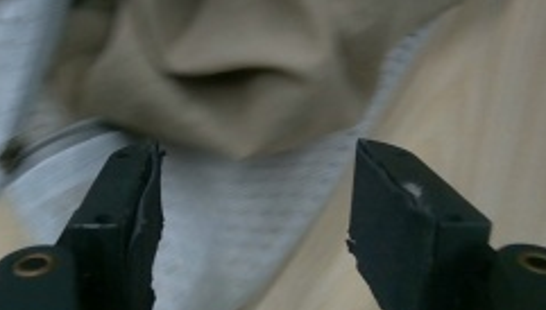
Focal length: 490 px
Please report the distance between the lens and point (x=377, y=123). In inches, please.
I'd estimate 7.3 in.

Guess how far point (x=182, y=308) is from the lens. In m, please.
Approximately 0.143 m.

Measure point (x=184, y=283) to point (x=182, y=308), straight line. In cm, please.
Around 0.7 cm, point to point.

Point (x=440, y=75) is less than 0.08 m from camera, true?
no

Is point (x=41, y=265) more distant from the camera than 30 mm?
yes

